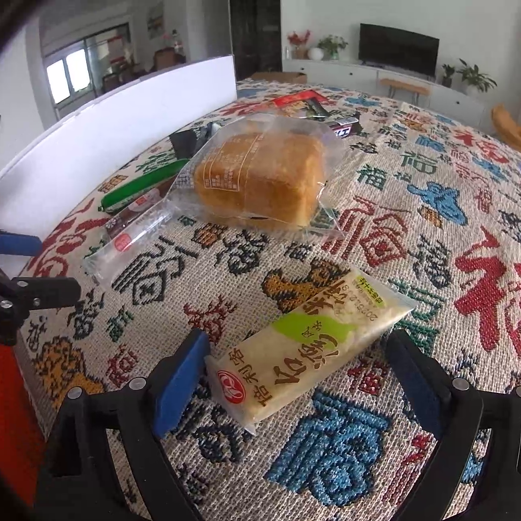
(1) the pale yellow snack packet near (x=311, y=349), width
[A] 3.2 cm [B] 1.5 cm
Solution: [A] 3.2 cm
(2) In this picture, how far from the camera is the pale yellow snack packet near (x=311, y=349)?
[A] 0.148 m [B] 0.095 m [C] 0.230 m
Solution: [B] 0.095 m
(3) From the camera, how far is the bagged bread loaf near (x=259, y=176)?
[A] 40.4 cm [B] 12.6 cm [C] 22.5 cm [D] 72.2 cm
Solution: [B] 12.6 cm
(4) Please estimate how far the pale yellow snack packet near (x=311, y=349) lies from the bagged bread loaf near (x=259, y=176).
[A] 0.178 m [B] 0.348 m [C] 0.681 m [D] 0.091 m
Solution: [D] 0.091 m
